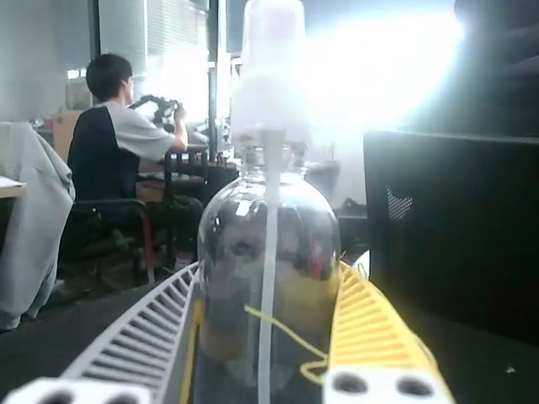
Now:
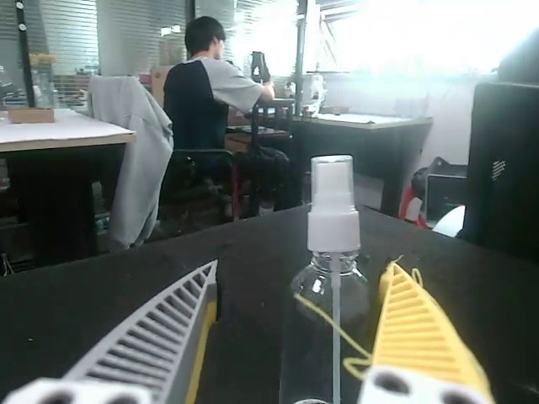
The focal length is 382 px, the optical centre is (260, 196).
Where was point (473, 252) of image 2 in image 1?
hidden
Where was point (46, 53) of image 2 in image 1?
out of view
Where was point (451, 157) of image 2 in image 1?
[359, 198]
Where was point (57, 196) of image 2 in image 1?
out of view
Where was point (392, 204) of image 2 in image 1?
hidden
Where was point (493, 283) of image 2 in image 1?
hidden
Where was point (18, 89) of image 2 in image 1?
out of view
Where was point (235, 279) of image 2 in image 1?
hidden
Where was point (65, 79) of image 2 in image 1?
out of view
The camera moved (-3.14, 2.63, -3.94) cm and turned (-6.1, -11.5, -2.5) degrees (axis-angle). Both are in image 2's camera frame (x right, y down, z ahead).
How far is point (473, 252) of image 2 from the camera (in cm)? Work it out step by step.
Same point in image 1: hidden, so can't triangulate
Depth by eye ~ 44.4 cm
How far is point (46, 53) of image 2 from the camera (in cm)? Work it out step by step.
Same point in image 1: out of view, so can't triangulate
Depth by eye ~ 230.1 cm
